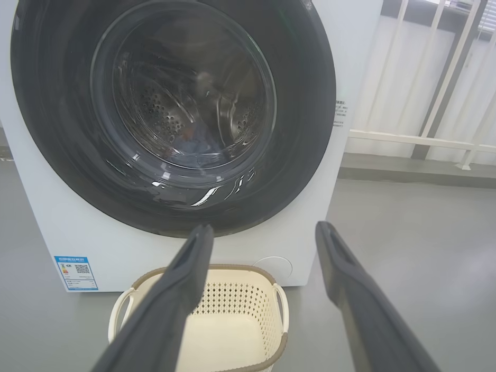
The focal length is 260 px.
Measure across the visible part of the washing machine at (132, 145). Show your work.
Actual size ≈ 54.2 cm
Edge pixels: (10, 145), (343, 145)
Apparent size = 343 - 10 = 333 px
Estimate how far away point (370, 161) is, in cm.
145.5
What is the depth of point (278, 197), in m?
0.45
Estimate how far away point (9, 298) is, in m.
0.53
